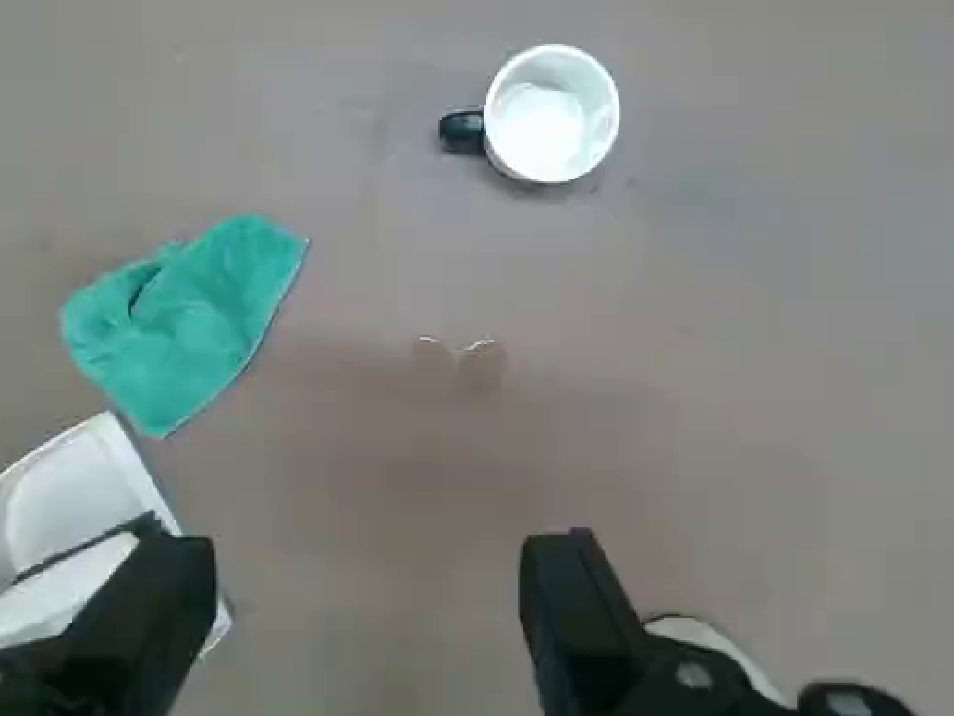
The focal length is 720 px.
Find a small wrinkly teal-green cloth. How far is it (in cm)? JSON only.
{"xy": [167, 326], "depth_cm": 58.0}
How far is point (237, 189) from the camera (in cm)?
59.4
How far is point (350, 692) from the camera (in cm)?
66.1
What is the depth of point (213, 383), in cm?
61.0
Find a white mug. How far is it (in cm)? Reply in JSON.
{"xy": [546, 126], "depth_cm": 57.2}
